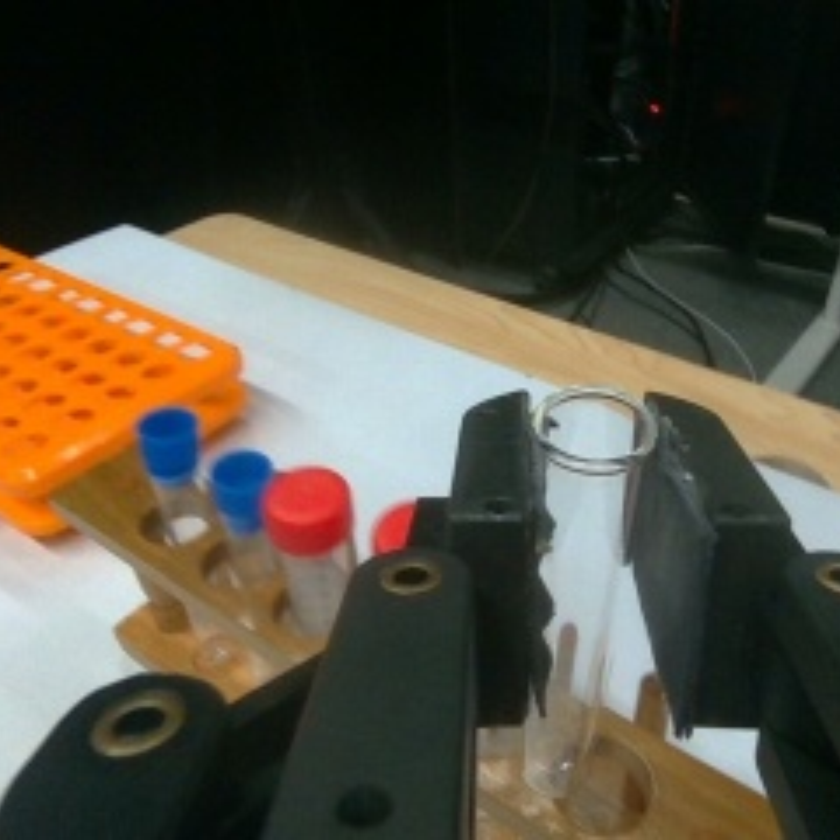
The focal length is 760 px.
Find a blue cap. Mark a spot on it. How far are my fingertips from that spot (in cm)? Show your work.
Where the fingertips would meet: pixel (569, 463), depth: about 11.2 cm
Blue cap: pixel (169, 428), depth: about 21.4 cm
Ahead = object depth - fingertip depth = 21.4 - 11.2 = 10.2 cm
Right of the fingertips: about -10.5 cm
Down from the fingertips: about -0.4 cm
Total distance = sqrt(ahead^2 + right^2 + down^2) = sqrt(10.2^2 + (-10.5)^2 + (-0.4)^2) = 14.6 cm
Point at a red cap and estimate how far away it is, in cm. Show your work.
Pixel: (306, 498)
Edges: (264, 511), (351, 511)
Size in pixels = 351 - 264 = 87 px
Physical size: about 2.0 cm
Depth = focal length * physical size / size in pixels = 760 * 2.0 / 87 = 17.5 cm
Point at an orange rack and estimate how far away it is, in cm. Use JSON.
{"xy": [1, 365], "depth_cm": 37.4}
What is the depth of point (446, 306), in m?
0.559
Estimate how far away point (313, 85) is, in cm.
156.1
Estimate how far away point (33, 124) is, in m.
1.185
